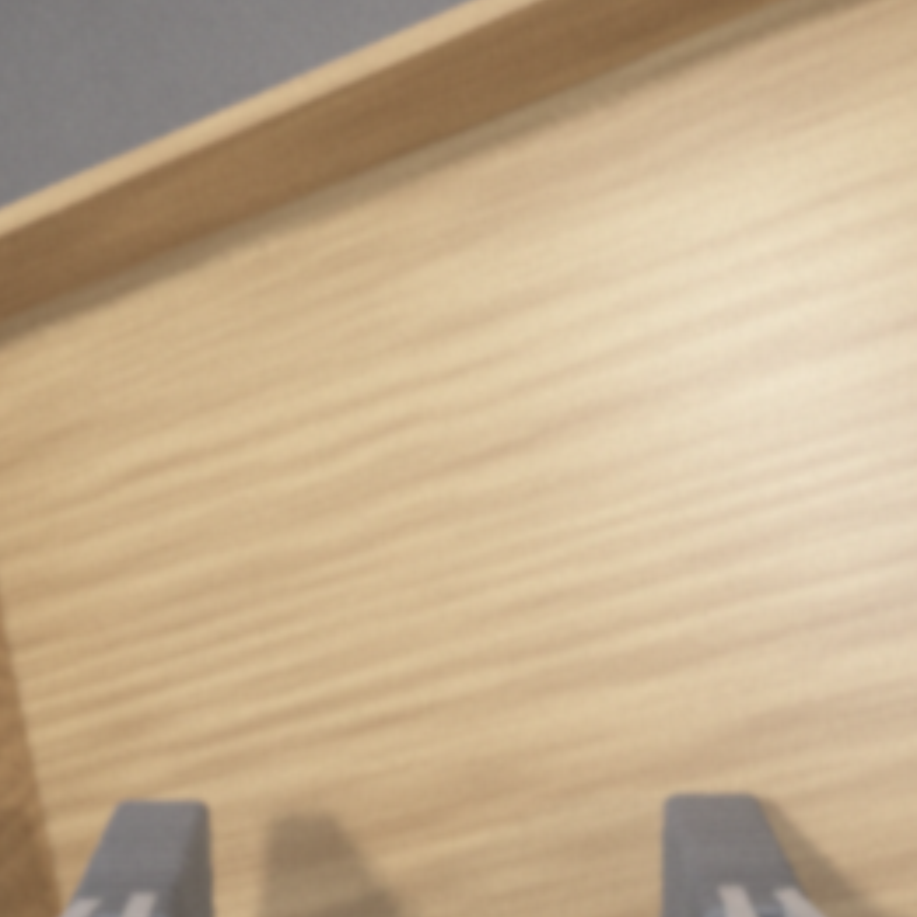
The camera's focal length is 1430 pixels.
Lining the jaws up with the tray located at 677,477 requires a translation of 0.025m to the right and 0.037m up.
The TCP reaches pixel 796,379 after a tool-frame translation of 0.036m to the right, 0.047m up and 0.014m forward.
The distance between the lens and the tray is 0.146m.
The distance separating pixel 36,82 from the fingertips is 0.112m.
